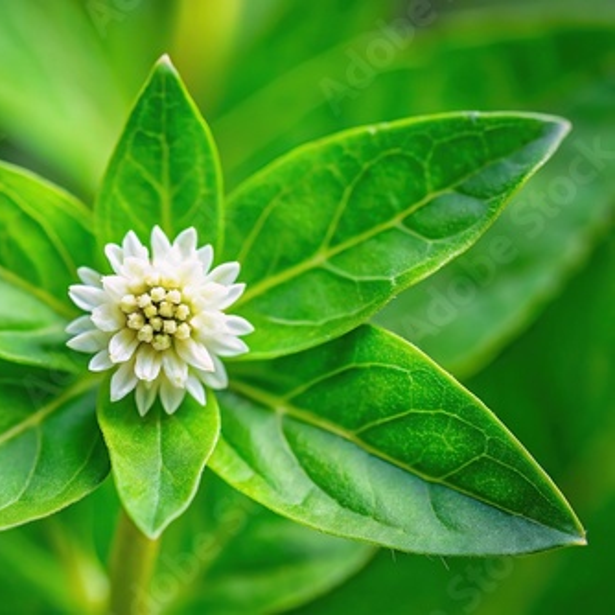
The real width of the green leaf at (387, 452) is roughly 1.6 centimeters.
The camera sees the green leaf at (387, 452) at a depth of 14.1 centimeters.
